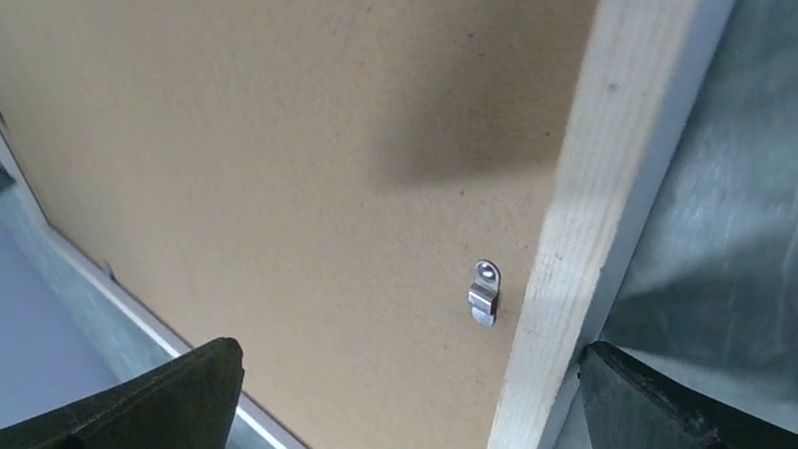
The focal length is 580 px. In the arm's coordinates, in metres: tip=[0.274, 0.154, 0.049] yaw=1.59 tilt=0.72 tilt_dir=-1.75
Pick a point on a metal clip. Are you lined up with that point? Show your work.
Metal clip: at (486, 284)
Spot straight below the gripper: (483, 289)
Offset right in the image: about 0.001 m
Offset up in the image: about 0.002 m
Image right, in the arm's axes = (cos(yaw), sin(yaw)) = (cos(1.59), sin(1.59)) = (-0.019, 1.000)
Image up, in the arm's axes = (-sin(yaw), cos(yaw)) = (-1.000, -0.019)
Move = offset right * image right + offset up * image up = 0.001 * (-0.019, 1.000) + 0.002 * (-1.000, -0.019) = (-0.002, 0.001) m
Goal = tip + move = (0.274, 0.154) + (-0.002, 0.001) = (0.272, 0.155) m
Length of the move = sqrt((-0.002)^2 + 0.001^2) = 0.002 m
Lined up (within 0.02 m)? 0.002 < 0.02, so yes
